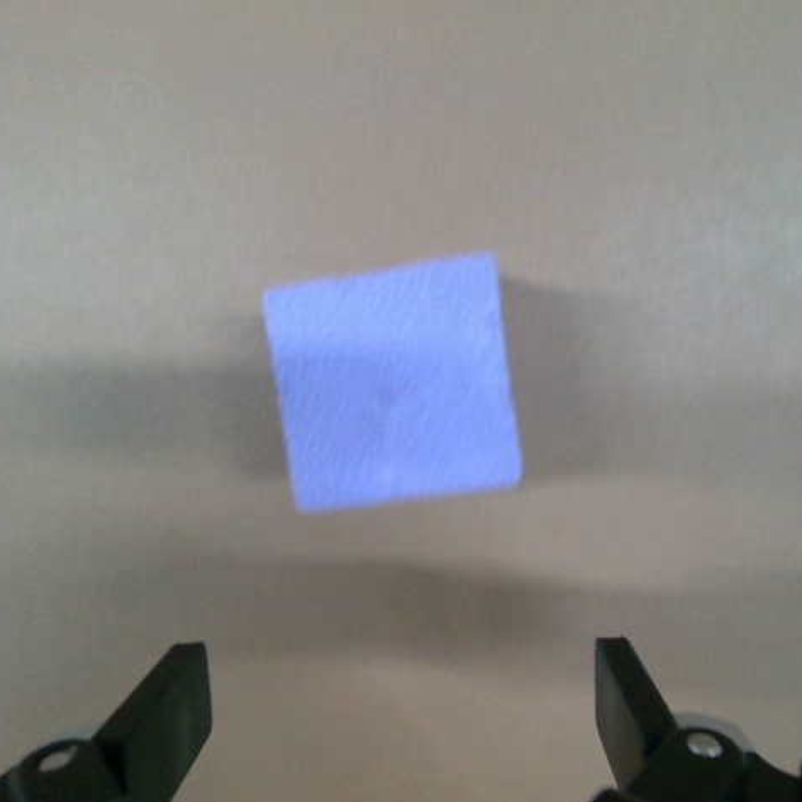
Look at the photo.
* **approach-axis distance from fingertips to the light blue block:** 0.4 inches
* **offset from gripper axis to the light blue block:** 0.2 inches to the left, 2.8 inches up
